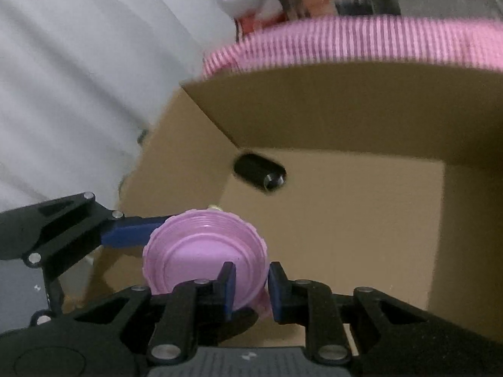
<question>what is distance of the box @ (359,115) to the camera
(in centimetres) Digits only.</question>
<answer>21.9</answer>
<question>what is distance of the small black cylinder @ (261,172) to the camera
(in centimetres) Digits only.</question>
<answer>30.3</answer>
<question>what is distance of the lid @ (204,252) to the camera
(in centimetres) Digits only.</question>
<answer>15.3</answer>
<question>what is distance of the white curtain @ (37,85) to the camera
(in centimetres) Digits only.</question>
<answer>77.3</answer>
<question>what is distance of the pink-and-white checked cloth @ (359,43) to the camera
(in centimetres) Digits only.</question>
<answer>31.4</answer>
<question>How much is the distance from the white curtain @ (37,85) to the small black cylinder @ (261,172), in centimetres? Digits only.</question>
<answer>102.5</answer>
